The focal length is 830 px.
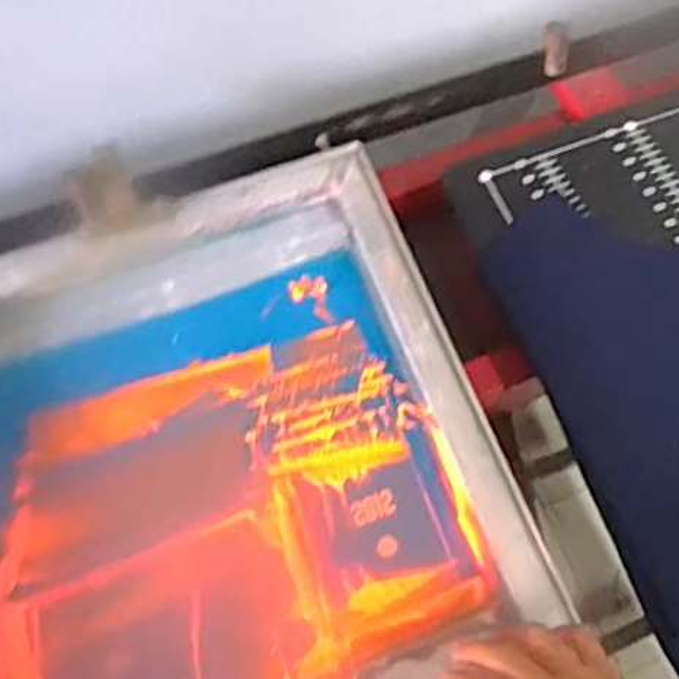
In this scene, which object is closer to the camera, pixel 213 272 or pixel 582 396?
pixel 582 396

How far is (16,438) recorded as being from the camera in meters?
0.728

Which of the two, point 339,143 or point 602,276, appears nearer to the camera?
point 602,276

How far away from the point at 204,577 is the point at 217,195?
0.331 meters

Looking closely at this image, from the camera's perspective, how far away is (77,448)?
2.335ft

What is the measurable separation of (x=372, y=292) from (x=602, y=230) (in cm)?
22.1

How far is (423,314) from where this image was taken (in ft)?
2.265

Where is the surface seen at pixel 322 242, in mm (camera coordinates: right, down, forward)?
(-11, -90, 767)

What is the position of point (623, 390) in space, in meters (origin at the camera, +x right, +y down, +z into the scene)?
(0.238, 0.042, 0.665)

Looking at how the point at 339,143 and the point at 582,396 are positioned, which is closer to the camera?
the point at 582,396

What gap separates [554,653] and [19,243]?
57.5 cm

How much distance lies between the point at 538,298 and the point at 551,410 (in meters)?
0.107

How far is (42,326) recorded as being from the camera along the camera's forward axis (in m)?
0.772

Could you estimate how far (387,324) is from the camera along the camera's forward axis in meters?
0.704

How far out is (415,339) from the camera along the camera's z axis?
68.3cm

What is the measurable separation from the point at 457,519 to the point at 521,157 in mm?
360

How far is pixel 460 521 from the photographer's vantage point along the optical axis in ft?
2.065

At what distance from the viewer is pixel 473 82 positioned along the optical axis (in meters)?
0.807

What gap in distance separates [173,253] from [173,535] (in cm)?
24.7

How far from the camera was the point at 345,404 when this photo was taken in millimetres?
691

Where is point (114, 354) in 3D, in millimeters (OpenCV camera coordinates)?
(-181, 9, 752)
